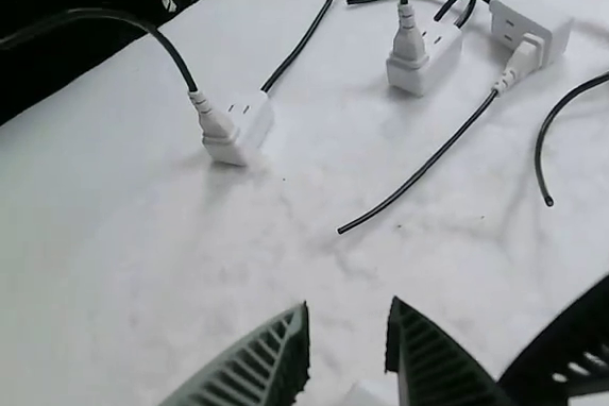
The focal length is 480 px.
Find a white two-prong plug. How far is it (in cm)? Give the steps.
Position in the image: (235, 131)
Edges: (202, 128), (269, 128)
Apparent size = 269 - 202 = 67 px
True size ≈ 3.7 cm
Distance from the camera = focal length × true size / apparent size = 480 × 3.7 / 67 = 26.5 cm
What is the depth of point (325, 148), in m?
0.256
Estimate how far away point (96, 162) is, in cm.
28.4
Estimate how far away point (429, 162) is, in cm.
23.8
